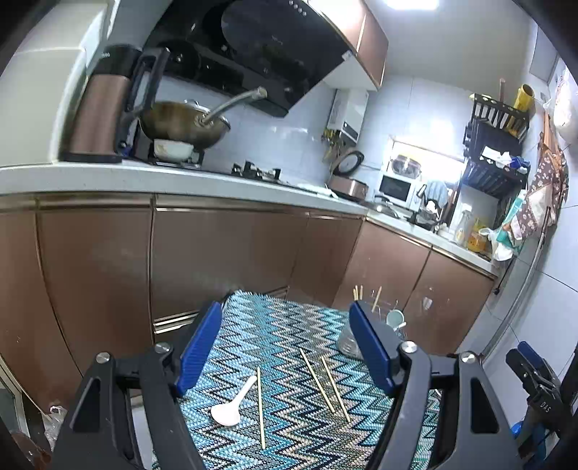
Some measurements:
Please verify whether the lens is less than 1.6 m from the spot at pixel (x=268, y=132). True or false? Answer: true
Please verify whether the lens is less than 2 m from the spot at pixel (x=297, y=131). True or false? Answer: true
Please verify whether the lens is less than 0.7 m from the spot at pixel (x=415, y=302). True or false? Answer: false
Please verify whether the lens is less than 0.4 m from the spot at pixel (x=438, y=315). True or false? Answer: false
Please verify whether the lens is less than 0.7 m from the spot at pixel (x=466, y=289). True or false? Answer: false
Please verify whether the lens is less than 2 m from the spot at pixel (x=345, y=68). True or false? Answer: true
